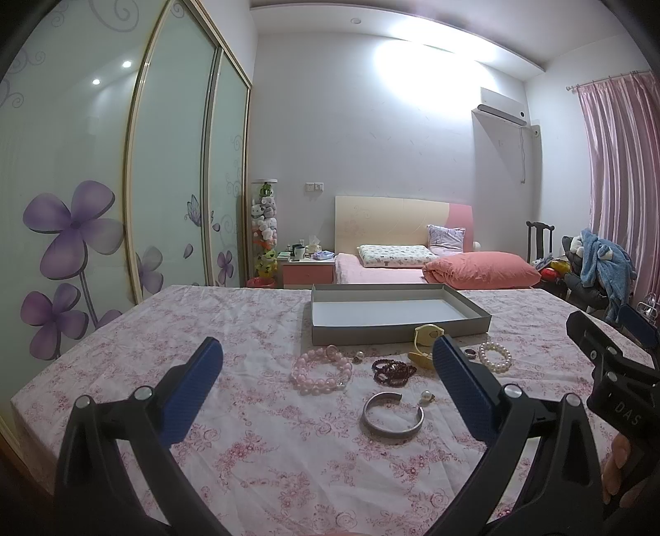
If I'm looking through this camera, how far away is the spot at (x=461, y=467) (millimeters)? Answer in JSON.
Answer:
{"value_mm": 152}
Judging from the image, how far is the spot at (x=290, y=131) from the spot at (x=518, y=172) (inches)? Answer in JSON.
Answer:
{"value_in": 107.7}
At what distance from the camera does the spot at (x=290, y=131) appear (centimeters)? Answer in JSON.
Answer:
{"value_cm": 221.8}
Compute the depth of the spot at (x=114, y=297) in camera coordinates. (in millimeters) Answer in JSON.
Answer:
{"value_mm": 680}
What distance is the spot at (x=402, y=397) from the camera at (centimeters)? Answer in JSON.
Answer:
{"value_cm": 26.3}
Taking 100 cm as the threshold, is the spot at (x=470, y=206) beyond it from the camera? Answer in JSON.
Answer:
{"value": true}
